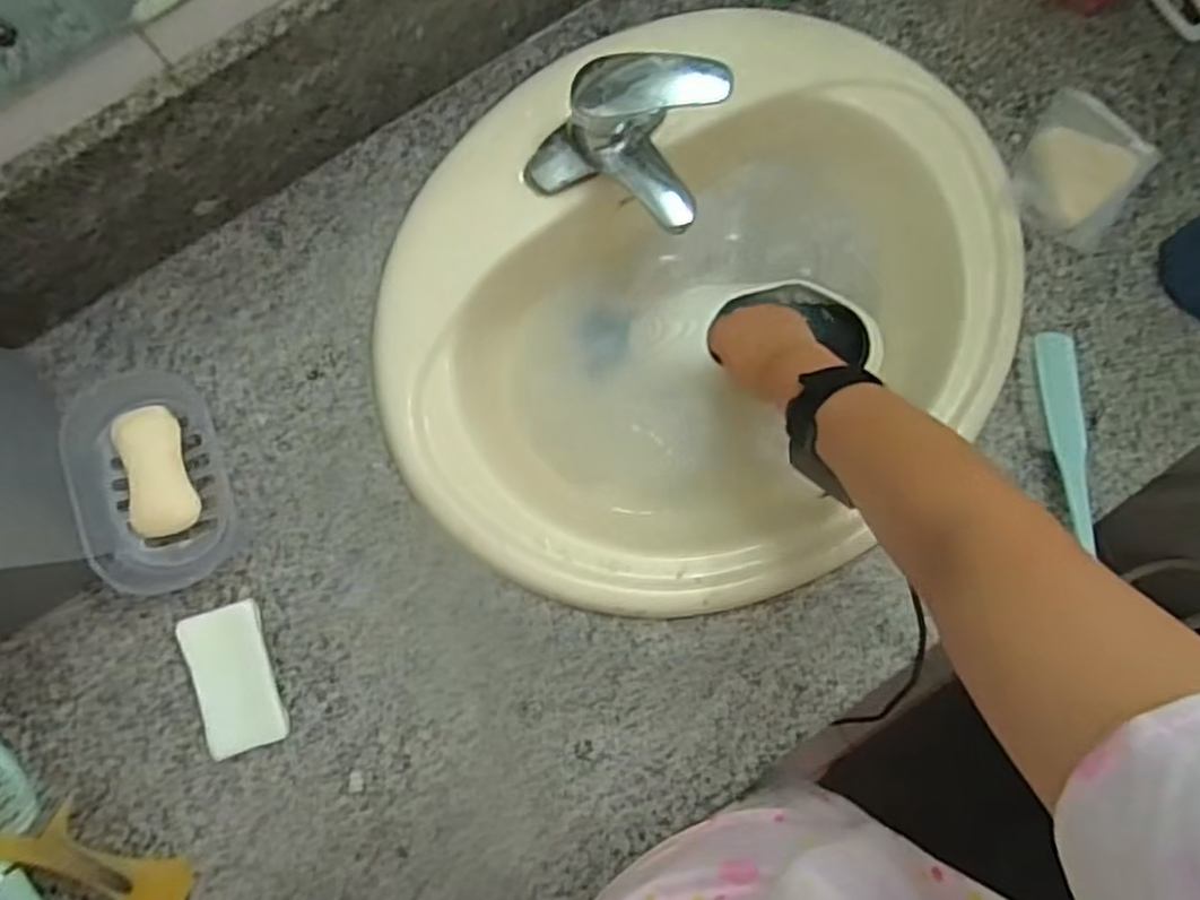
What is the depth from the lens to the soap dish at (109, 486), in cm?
55.5
